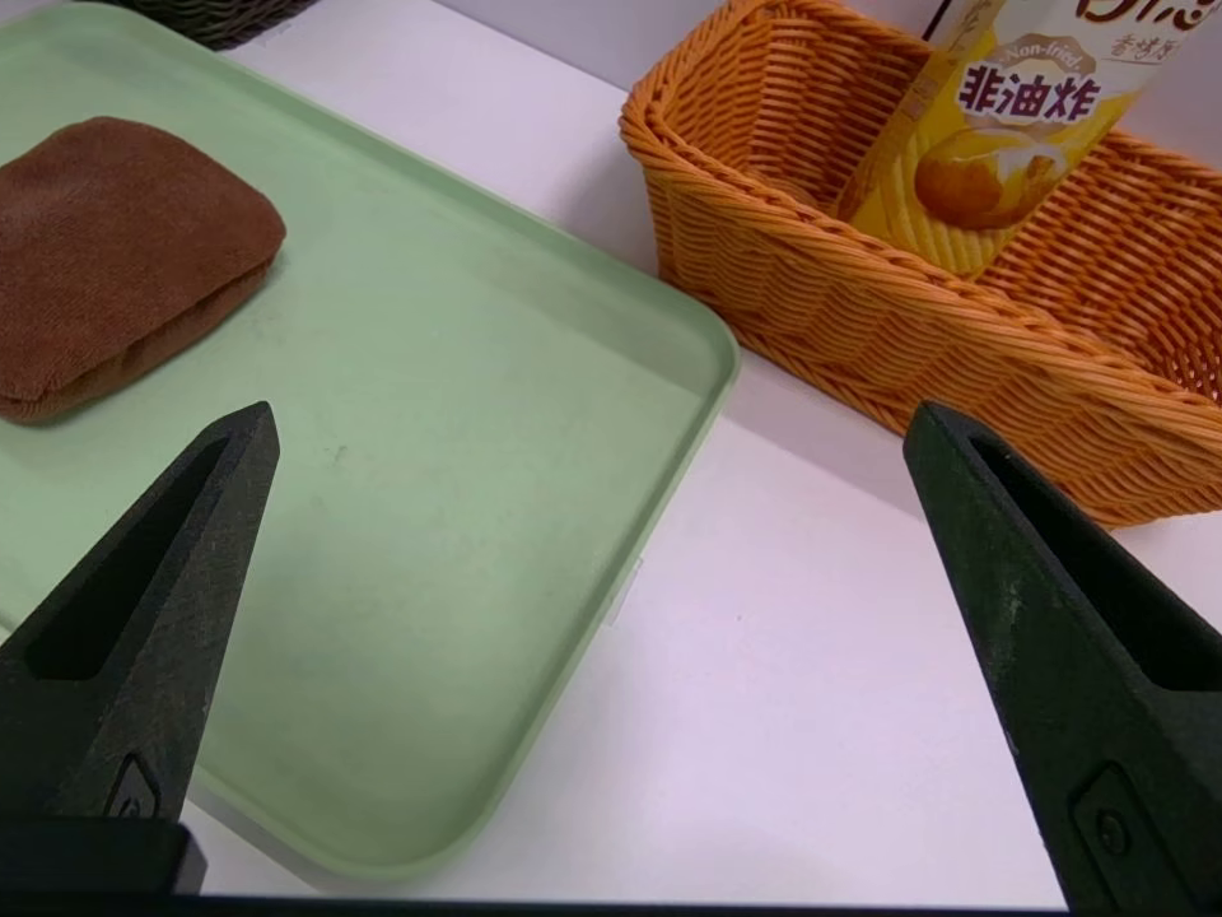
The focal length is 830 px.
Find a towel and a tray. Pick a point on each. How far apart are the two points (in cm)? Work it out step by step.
Towel: pixel (66, 260), depth: about 25.5 cm
Tray: pixel (460, 420), depth: about 31.2 cm
Offset in the image plane: about 12.7 cm
Depth offset = 31.2 - 25.5 = 5.7 cm
Distance = sqrt(offset in the image plane^2 + depth offset^2) = sqrt(12.7^2 + 5.7^2) = 13.9 cm
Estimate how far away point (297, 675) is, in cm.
24.4
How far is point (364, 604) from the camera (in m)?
0.261
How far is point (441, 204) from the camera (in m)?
0.388
